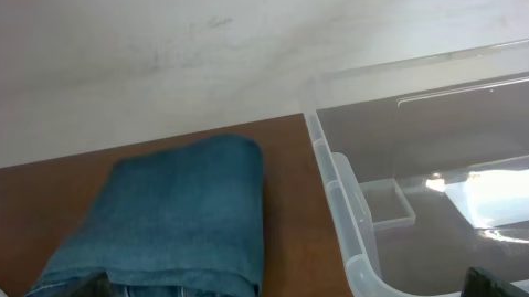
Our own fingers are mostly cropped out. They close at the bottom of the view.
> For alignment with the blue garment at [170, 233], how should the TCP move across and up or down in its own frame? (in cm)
left 10.6 centimeters; down 12.4 centimeters
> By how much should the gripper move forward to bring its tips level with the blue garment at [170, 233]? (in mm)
186 millimeters
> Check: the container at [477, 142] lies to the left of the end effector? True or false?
false
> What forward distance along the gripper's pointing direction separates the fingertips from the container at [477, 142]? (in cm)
29.1 centimeters
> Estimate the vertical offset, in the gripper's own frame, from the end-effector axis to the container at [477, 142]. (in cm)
down 8.1 centimeters
